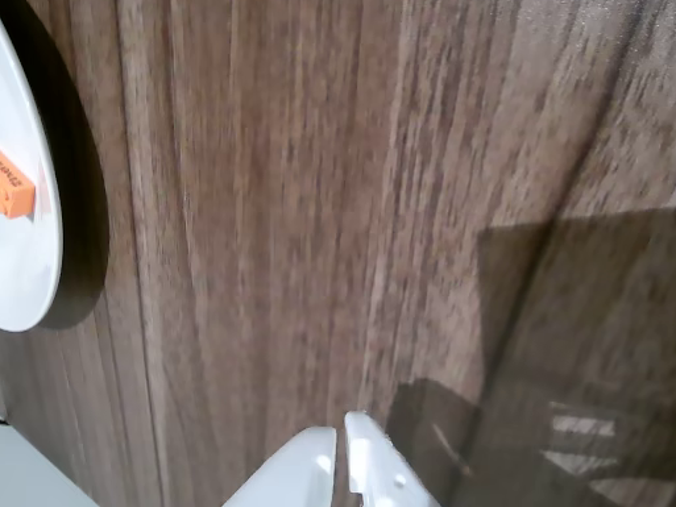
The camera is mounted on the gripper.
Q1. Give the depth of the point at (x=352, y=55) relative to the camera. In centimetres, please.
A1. 11.6 cm

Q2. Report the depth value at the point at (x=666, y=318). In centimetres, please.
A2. 10.0 cm

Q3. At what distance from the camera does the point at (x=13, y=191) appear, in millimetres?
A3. 190 mm

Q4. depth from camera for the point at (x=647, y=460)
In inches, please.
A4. 4.3 in

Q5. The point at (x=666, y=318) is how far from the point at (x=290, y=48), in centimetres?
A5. 10.7 cm

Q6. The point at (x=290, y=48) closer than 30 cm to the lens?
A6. Yes

